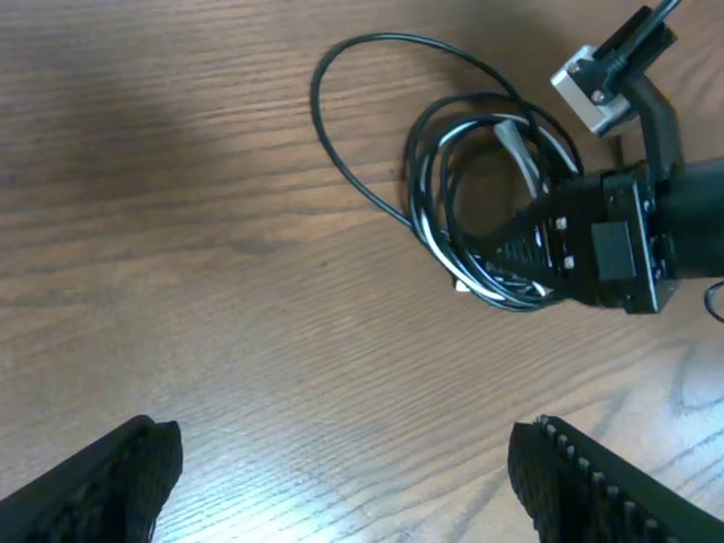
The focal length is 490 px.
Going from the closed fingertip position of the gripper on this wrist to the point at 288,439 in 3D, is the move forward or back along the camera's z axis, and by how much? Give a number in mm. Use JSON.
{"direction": "forward", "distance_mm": 176}

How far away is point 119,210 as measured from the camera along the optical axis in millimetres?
261

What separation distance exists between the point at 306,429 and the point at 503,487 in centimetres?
13.7

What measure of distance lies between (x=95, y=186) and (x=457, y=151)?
236 millimetres

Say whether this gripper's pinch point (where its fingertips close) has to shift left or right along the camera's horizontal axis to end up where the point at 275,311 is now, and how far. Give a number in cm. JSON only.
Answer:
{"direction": "left", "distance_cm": 4.7}

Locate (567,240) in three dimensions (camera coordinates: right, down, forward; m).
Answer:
(0.105, -0.016, 0.253)

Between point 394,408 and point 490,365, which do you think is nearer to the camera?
point 394,408

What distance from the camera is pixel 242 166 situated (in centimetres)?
29.1

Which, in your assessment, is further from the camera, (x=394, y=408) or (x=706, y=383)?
(x=706, y=383)

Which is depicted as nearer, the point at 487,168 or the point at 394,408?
the point at 394,408

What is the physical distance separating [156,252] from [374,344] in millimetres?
137

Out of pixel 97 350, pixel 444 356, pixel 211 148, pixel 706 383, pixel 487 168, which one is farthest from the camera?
pixel 706 383

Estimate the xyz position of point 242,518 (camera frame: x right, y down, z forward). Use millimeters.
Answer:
(-63, 129, 254)

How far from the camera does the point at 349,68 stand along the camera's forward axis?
0.334 m

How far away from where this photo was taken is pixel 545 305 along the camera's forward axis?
33.1cm

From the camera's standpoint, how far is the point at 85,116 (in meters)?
0.264

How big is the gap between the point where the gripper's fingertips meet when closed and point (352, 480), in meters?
0.203

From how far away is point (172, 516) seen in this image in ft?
0.794

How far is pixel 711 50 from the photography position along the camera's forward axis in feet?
1.634

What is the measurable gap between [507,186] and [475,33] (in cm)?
12.5

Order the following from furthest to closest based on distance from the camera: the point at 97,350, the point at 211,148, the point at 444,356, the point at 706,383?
the point at 706,383, the point at 444,356, the point at 211,148, the point at 97,350

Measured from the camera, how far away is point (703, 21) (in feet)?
1.648

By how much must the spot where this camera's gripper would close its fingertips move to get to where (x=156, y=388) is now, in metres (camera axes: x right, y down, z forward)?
(-0.103, 0.027, 0.155)

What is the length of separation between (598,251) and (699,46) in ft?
1.315

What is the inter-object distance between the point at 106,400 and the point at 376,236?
17.9 cm

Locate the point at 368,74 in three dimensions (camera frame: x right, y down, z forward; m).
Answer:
(0.004, -0.136, 0.339)

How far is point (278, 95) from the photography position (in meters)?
0.310
